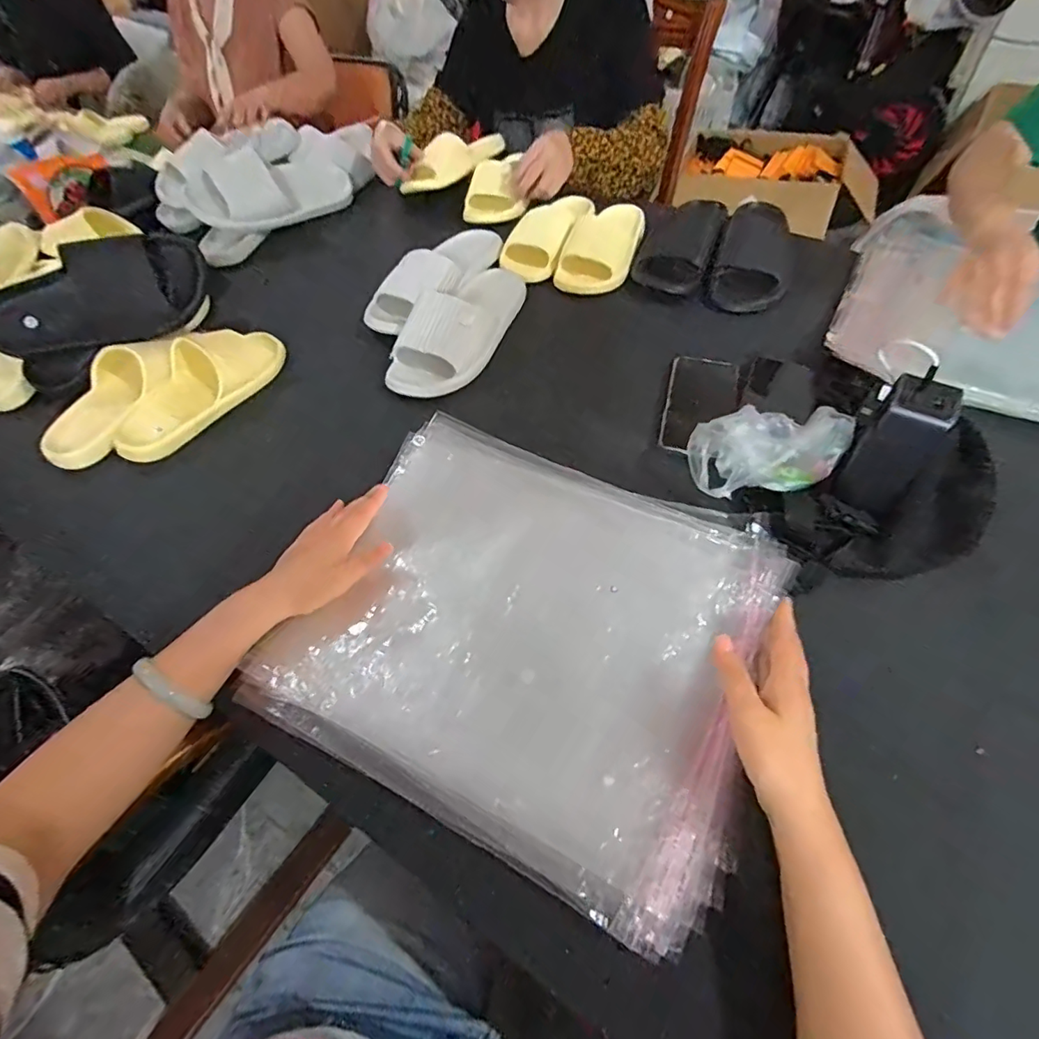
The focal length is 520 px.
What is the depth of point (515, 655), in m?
0.441
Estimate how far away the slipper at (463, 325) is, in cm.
68.1
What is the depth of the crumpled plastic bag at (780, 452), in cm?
51.0
